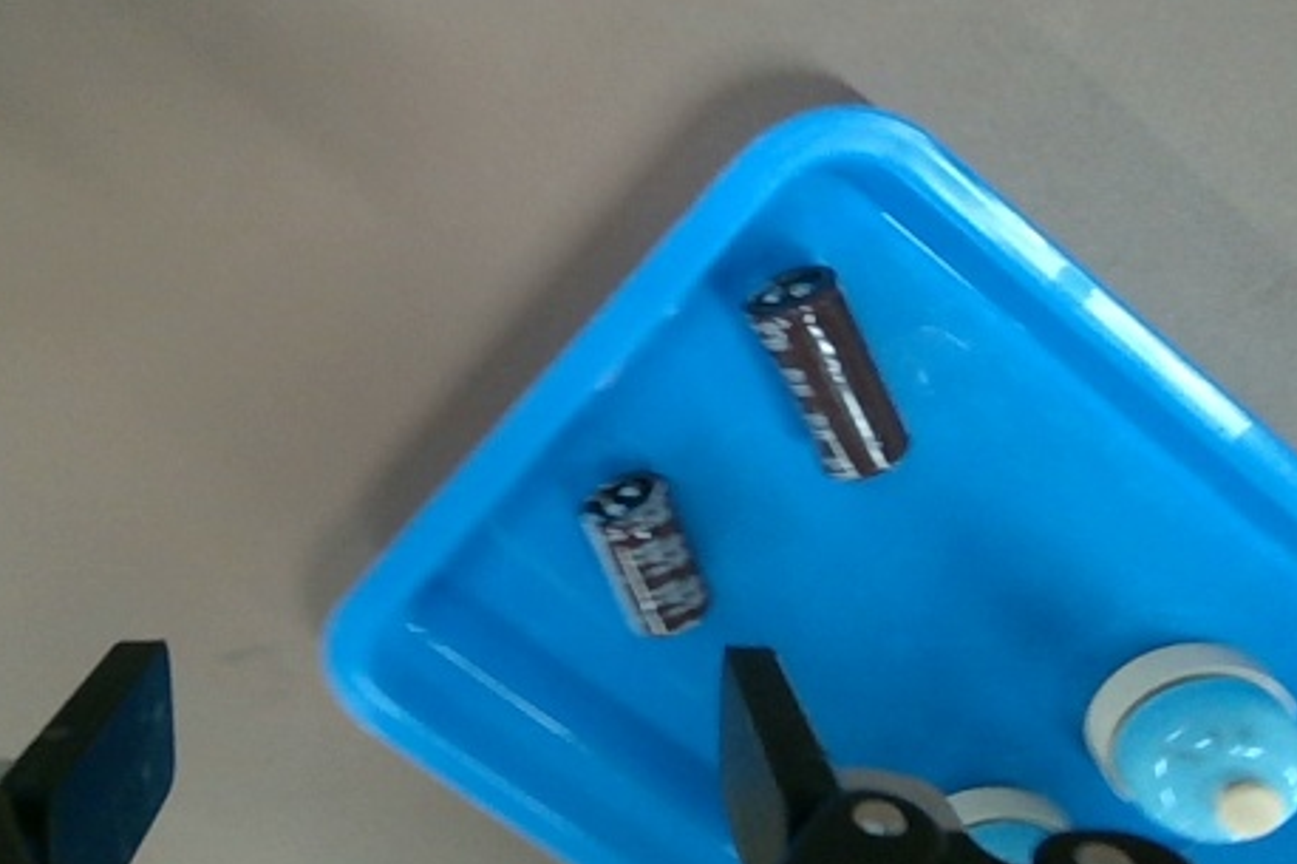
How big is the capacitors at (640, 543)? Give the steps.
Physical size ≈ 5.2 cm
Edges: (615, 481), (676, 633)
Size in the image = √((676 - 615)² + (633 - 481)²) = 164 px
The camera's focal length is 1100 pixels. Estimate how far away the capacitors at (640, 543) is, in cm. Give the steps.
Distance from the camera = focal length × physical size / size in the image = 1100 × 5.2 / 164 = 34.9 cm
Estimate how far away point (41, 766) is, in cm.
11.9
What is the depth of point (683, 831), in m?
0.404
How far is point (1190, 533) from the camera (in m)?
0.356
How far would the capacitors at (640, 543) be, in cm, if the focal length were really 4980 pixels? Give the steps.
Distance from the camera = focal length × physical size / size in the image = 4980 × 5.2 / 164 = 157.9 cm
